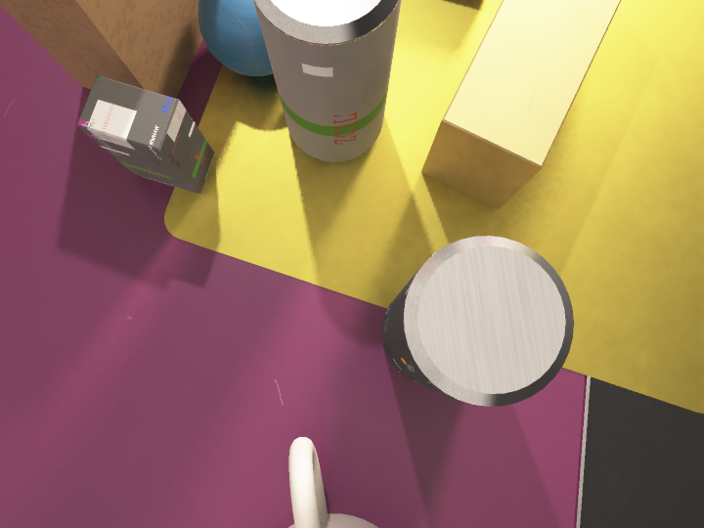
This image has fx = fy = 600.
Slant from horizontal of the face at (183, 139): 90 degrees
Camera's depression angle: 82 degrees
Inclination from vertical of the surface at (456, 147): 0 degrees
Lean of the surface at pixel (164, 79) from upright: 0 degrees
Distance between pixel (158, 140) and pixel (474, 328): 15.7 centimetres
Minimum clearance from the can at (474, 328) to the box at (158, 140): 11.8 centimetres
